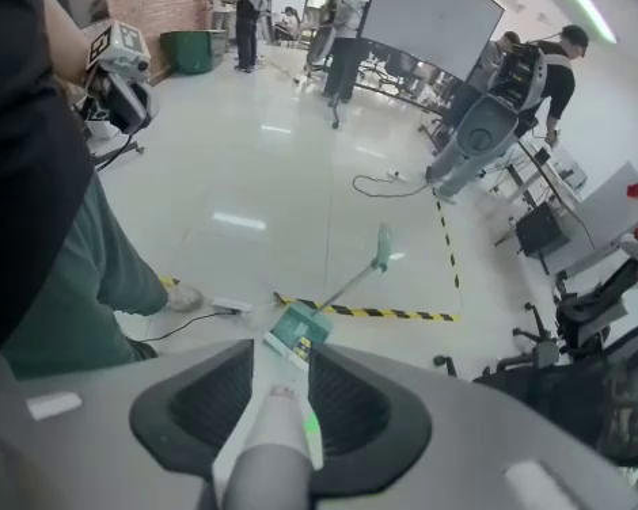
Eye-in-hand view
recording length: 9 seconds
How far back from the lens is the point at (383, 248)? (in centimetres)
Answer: 43.0
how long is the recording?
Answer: the recording is 9 seconds long.
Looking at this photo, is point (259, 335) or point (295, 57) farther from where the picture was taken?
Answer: point (295, 57)
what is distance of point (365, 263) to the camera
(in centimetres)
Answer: 122.2
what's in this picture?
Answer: a gripper's view of a shiny-floored workspace with people around and a teal long-handled tool, like a dustpan, on the floor.
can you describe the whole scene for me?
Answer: it's a bright indoor room with a glossy pale floor, and several people are standing around, some near a big whiteboard-like panel. black and yellow striped tape marks part of the floor, with cables lying nearby. there are office chairs and desks on the right and a green bin towards the back left.
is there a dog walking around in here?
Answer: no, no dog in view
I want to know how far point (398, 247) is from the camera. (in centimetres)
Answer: 135.0
